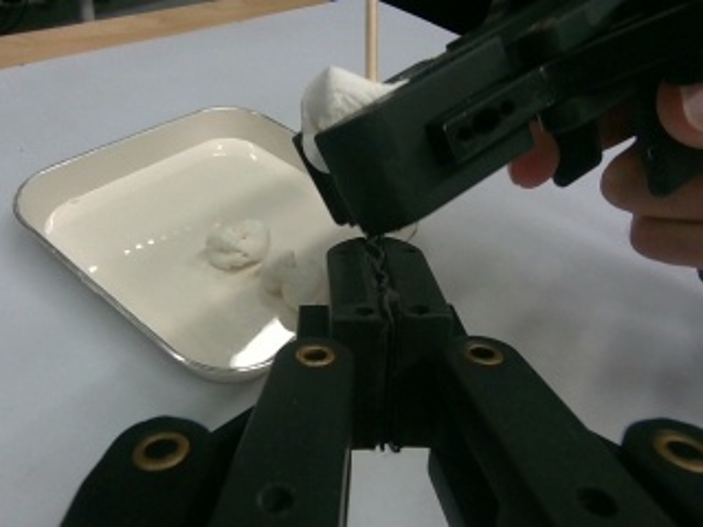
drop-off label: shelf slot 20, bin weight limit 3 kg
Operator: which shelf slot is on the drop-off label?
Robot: Slot 20
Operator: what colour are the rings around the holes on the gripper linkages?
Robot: They're a brass-gold colour.
Operator: From this vantage point, how far off is point (x=611, y=411)?
Robot: I'd estimate 21.0 cm.
Operator: What depth would a depth sensor at the camera report for the tray seen at (x=159, y=268)?
Robot: The camera is 21.2 cm from the tray seen at (x=159, y=268).
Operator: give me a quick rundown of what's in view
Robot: A black gripper points out over a pale table, with a shallow cream tray holding some white lumps to the left. A hand on the right is on a black device with a white piece of material at its end. A thin wooden stick stands upright behind it.
Operator: Let me know the depth of point (x=396, y=354).
Robot: It's 7.6 cm away.
Operator: What's the camera depth reading for point (x=233, y=227)?
Robot: That's 21.8 cm.
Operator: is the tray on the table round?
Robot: No, it's rectangular with rounded corners.
